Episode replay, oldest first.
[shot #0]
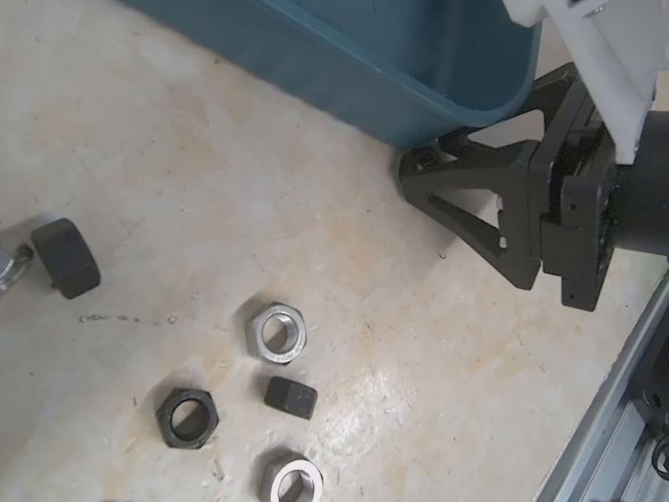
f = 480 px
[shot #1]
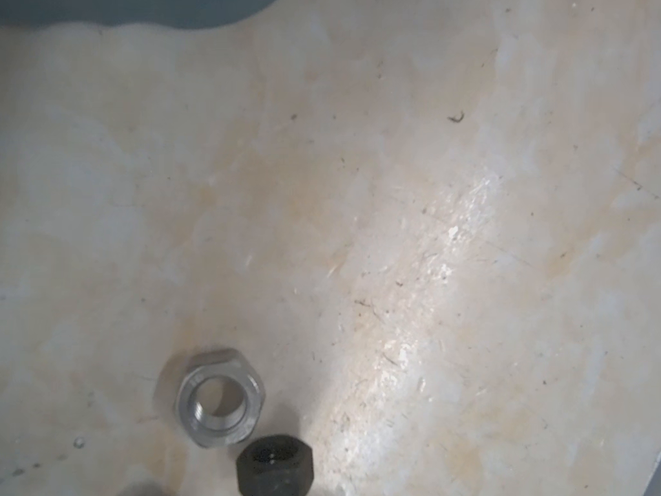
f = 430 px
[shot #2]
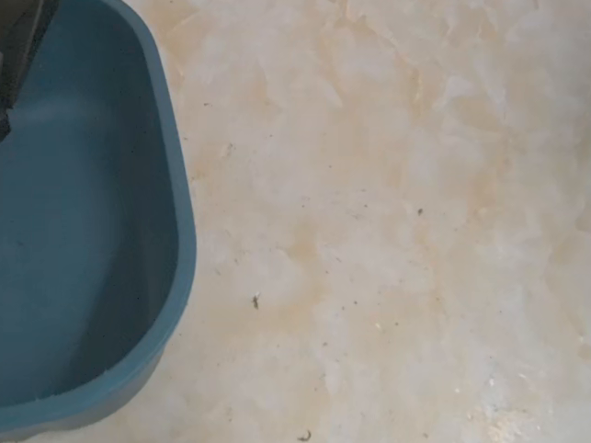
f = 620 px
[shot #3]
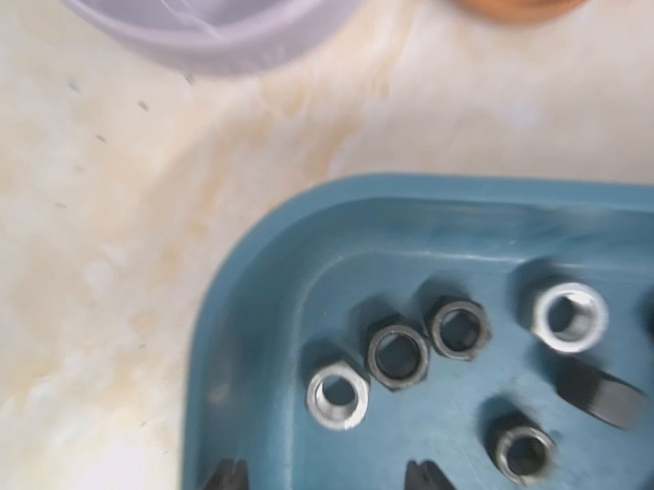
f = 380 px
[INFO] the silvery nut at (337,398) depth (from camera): 5.8 in
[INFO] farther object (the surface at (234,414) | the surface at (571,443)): the surface at (571,443)
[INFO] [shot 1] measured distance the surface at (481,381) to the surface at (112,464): 4.7 in
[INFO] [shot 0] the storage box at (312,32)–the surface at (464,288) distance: 6.3 in
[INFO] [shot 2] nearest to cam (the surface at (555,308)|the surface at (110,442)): the surface at (110,442)
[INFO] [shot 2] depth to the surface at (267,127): 11.3 in
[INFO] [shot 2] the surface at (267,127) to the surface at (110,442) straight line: 5.7 in
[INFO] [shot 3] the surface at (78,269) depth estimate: 6.4 in
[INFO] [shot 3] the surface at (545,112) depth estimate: 5.6 in
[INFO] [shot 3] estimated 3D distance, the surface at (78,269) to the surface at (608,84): 8.6 in
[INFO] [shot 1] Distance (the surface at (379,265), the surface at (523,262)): 2.0 in
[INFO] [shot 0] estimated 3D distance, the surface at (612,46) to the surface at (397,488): 7.8 in
